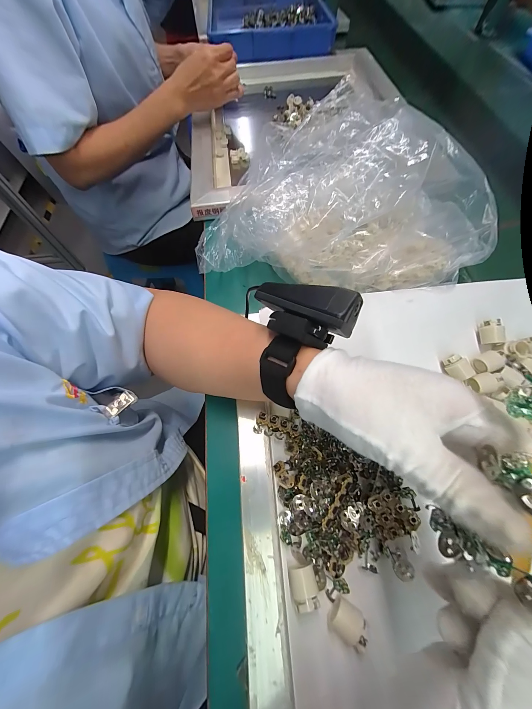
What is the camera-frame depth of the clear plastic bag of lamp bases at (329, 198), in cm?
31.5
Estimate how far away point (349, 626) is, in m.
0.18
